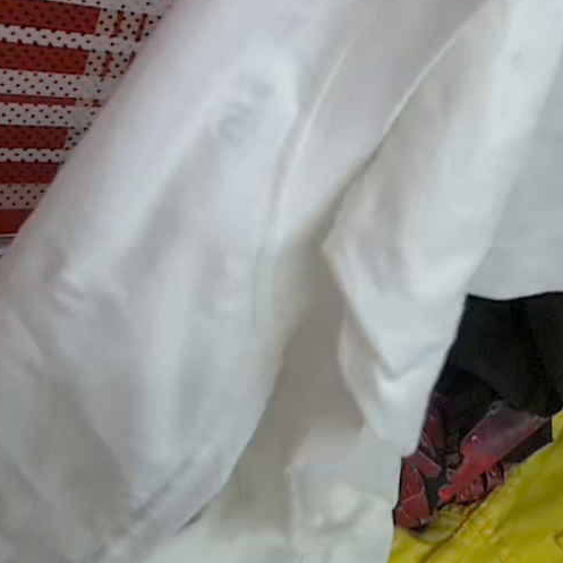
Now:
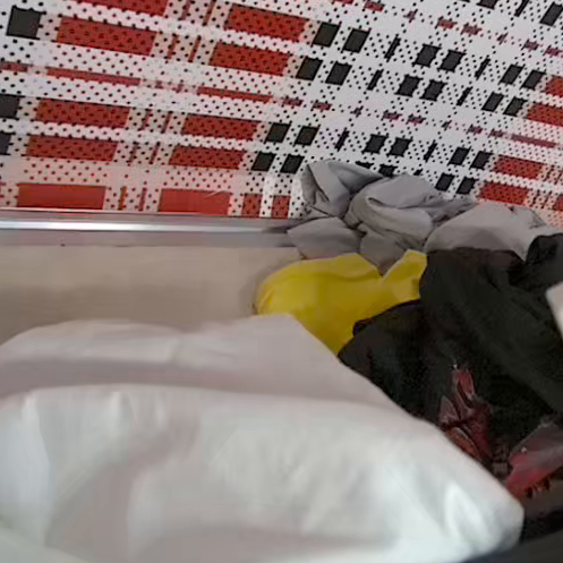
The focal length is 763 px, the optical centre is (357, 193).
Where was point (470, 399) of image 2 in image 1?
hidden
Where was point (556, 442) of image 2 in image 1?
[505, 426]
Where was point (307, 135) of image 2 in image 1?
hidden
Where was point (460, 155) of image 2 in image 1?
hidden
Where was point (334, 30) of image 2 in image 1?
hidden
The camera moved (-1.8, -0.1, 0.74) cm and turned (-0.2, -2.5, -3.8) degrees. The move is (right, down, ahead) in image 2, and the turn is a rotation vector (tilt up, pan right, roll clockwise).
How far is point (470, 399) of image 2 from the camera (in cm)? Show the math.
Same point in image 1: hidden, so can't triangulate
Depth ≈ 49.9 cm
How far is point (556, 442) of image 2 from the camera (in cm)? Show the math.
Same point in image 1: (505, 426)
Lens distortion: small, but non-square pixels can throw off triangulation
Depth ≈ 47.0 cm
